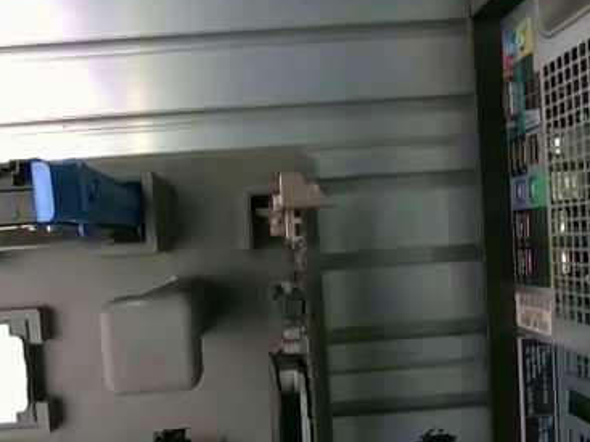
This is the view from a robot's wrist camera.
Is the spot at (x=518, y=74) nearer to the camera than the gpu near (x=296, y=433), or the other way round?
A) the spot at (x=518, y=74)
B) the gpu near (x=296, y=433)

B

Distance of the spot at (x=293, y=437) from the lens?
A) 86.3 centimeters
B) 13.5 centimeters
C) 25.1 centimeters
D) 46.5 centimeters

C

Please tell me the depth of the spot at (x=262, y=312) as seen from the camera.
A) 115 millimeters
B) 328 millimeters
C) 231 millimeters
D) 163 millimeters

B

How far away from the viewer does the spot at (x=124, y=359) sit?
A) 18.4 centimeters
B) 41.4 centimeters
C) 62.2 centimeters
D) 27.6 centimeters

A

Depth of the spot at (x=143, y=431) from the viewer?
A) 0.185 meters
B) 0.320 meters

B

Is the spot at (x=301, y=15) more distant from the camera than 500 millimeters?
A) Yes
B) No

B

